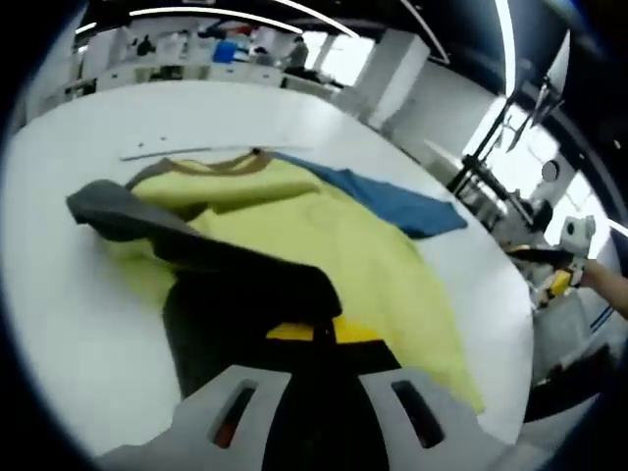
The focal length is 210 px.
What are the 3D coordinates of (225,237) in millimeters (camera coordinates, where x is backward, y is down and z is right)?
(-145, 5, -73)

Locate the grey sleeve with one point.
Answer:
[147,218]

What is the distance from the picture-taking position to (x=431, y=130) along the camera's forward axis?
11.194 feet

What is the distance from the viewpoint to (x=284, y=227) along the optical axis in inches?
6.96

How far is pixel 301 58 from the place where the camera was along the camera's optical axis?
9.960 ft

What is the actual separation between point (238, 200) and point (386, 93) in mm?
3926

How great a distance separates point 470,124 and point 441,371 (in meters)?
4.42

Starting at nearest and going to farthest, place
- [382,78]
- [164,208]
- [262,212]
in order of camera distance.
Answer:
1. [164,208]
2. [262,212]
3. [382,78]

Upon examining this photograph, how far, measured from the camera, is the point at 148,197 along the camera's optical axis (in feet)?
0.38

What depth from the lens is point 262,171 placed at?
0.21 metres

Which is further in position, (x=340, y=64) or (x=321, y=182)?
(x=340, y=64)

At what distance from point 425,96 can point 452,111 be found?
26.33 inches

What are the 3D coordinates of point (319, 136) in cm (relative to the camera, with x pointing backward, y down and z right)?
(-40.7, -19.8, -0.6)

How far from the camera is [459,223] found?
38.1 cm

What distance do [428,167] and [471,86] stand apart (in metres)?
2.97

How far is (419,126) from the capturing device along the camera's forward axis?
3554 millimetres

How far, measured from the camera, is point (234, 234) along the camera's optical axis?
0.494ft

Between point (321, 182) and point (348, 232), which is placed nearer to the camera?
point (348, 232)
